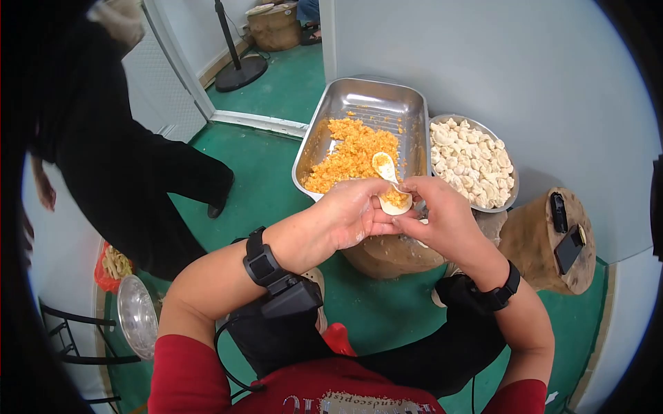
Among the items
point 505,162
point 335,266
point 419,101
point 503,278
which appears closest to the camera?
point 503,278

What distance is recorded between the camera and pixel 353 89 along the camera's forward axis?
0.50 metres

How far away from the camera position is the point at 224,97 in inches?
44.07

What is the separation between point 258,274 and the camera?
7.61 inches

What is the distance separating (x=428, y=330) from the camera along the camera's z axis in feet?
2.16

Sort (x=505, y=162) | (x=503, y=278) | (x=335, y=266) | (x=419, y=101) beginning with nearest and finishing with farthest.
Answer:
1. (x=503, y=278)
2. (x=505, y=162)
3. (x=419, y=101)
4. (x=335, y=266)

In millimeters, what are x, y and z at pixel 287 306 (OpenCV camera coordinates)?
(-60, 102, 199)

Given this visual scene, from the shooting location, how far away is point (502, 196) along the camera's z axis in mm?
372

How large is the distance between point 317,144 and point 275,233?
0.27m

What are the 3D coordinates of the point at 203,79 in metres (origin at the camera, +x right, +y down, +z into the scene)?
(-1.069, -0.967, 1.095)

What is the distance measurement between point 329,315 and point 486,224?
0.58m

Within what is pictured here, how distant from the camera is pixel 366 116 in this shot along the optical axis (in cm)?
50.2

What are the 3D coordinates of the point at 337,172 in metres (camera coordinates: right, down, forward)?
(-0.017, -0.071, 0.420)

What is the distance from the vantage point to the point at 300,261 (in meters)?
0.21

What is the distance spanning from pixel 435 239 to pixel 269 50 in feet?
6.48

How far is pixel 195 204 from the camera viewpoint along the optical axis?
2.542 feet

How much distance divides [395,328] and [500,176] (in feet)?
1.90

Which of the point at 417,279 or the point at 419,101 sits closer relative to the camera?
the point at 419,101

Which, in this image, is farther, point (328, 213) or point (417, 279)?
point (417, 279)

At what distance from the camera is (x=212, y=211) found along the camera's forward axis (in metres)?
0.79

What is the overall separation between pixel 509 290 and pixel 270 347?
0.40 metres

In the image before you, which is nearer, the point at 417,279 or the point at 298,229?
the point at 298,229

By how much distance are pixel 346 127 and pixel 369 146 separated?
0.264ft
